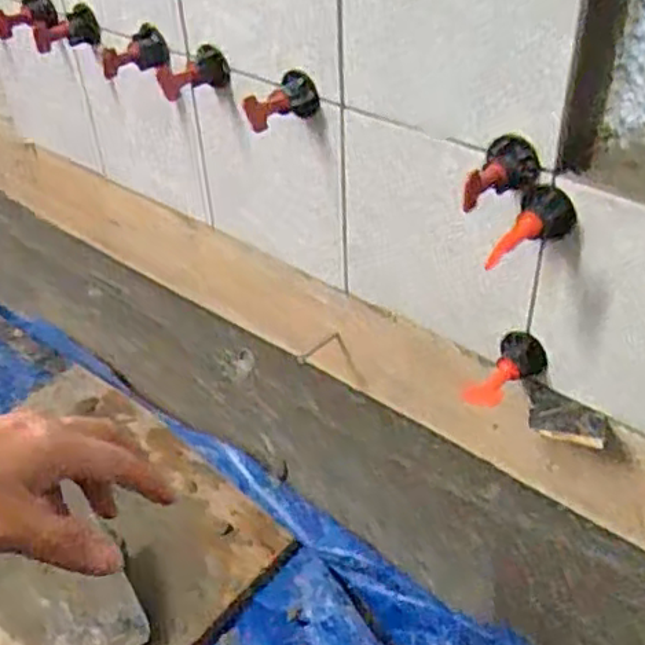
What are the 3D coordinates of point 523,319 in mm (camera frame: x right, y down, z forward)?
(131, -2, 496)

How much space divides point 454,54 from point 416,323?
7.99 inches

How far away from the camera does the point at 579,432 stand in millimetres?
472

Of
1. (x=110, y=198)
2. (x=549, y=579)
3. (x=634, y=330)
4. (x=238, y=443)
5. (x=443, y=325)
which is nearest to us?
(x=634, y=330)

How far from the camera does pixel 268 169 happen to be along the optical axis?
0.592 metres

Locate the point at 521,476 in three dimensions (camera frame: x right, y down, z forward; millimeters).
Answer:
(152, 117, 577)

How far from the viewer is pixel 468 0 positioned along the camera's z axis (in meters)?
0.417

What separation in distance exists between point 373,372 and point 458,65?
0.867 ft

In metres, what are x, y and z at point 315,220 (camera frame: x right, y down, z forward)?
(-0.005, -0.078, 0.589)

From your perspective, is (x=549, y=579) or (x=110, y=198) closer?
(x=549, y=579)

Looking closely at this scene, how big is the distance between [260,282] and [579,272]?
0.302 m

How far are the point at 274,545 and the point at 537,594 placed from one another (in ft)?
0.963

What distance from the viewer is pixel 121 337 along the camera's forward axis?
0.984 m

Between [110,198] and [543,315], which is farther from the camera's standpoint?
[110,198]

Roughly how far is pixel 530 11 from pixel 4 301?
39.03 inches

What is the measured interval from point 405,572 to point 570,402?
1.189ft

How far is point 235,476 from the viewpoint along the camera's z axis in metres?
0.890

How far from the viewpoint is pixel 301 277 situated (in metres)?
0.626

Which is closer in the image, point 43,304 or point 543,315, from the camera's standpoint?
point 543,315

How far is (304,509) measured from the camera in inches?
33.10

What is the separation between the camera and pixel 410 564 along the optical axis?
77.2cm

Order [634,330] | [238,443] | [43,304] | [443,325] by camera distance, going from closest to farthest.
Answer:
[634,330], [443,325], [238,443], [43,304]

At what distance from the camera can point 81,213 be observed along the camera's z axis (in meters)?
0.822
